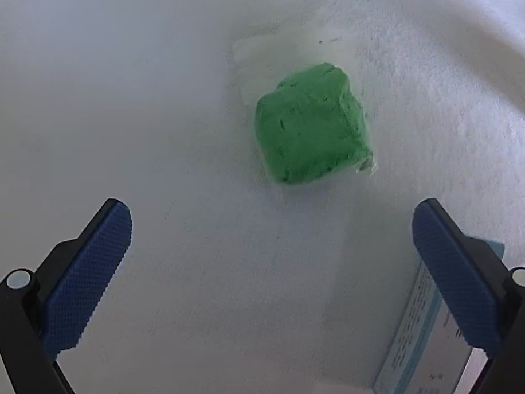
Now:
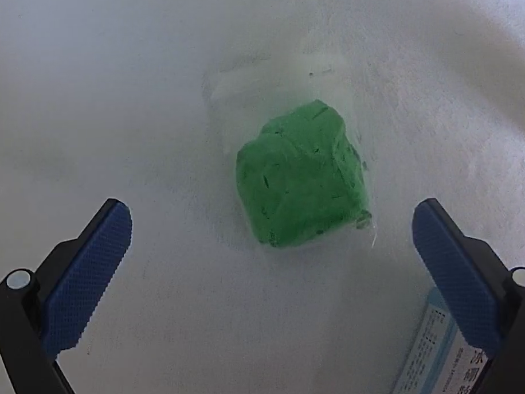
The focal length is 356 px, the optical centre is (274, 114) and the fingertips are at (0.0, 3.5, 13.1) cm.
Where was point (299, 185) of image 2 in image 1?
[310, 127]
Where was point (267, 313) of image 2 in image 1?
[279, 249]
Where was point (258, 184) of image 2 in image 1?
[274, 127]
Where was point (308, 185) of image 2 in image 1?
[318, 127]
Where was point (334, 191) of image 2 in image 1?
[341, 132]
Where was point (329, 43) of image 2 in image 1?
[336, 19]
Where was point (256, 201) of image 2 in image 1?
[272, 142]
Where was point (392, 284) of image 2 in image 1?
[392, 225]
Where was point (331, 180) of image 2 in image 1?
[338, 124]
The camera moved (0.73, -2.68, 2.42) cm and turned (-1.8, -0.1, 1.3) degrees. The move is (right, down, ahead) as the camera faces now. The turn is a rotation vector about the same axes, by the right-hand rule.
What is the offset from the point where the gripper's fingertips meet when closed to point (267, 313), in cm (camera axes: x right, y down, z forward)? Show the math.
Match in image 1: (279, 249)
Lens distortion: too large to triangulate
Estimated depth ≈ 13.6 cm
Right of the camera ≈ -0.3 cm
Down from the camera ≈ 8.6 cm
From the fingertips = (right, down, depth) - fingertips = (-0.3, 8.6, 13.6) - (0.0, 3.5, 13.1) = (-0.3, 5.1, 0.5) cm
Between the fingers? no
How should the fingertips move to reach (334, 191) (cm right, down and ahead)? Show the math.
Match in image 1: (341, 132)
Lens distortion: small
Without the rotation = (341, 132) rotated by (1.8, 0.1, -1.3) degrees = (342, 119)
Shift in y = 119 - 191 = -72 px
Pixels from centre = 119 - 114 = 5 px
Depth = (focal length × move down - pixels from centre × move ahead) / shift = (356 × (-2.68) - 5 × 2.42) / (-72) = (-954.08 - 12.1) / (-72) = -966.18 / (-72) = 13.4 cm
Right of the camera = (x - centre x) × depth / focal length = (334 - 274) × 13.4 / 356 = 2.3 cm
Down from the camera = (y - centre y) × depth / focal length = (191 - 114) × 13.4 / 356 = 2.9 cm
From the fingertips = (right, down, depth) - fingertips = (2.3, 2.9, 13.4) - (0.0, 3.5, 13.1) = (2.3, -0.6, 0.3) cm
Between the fingers? maybe
